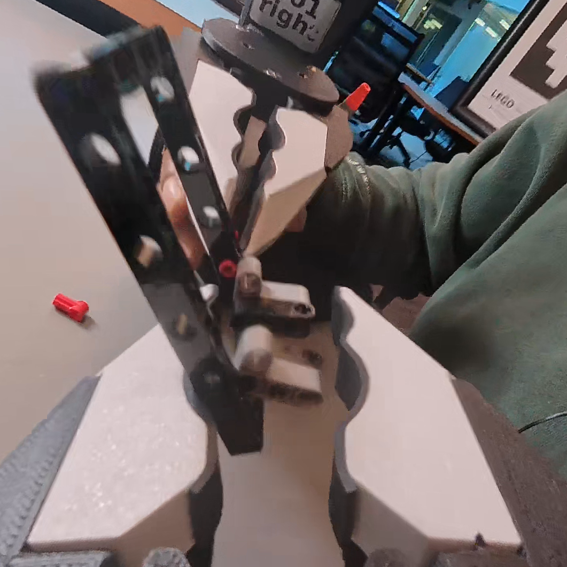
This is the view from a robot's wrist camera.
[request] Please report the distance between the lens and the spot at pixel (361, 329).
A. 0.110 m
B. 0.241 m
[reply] A
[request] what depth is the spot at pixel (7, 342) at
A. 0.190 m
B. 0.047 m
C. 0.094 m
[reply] A
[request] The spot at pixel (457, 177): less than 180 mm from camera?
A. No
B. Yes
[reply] A
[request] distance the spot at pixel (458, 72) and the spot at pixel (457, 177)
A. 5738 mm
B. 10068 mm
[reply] A
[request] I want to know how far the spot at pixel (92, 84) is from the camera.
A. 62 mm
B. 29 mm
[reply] A
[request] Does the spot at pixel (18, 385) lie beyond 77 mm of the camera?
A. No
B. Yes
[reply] B
